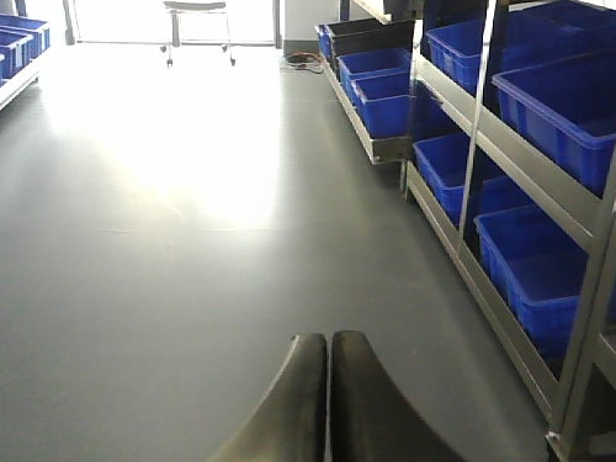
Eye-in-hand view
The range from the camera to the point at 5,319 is one hundred seventy-three centimetres.
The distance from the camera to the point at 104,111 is three hundred fifty-five centimetres.
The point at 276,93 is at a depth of three hundred ninety-four centimetres.
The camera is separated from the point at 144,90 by three hundred ninety-seven centimetres.
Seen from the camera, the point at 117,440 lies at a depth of one hundred thirty-four centimetres.
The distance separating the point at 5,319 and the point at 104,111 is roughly two hundred seven centimetres.
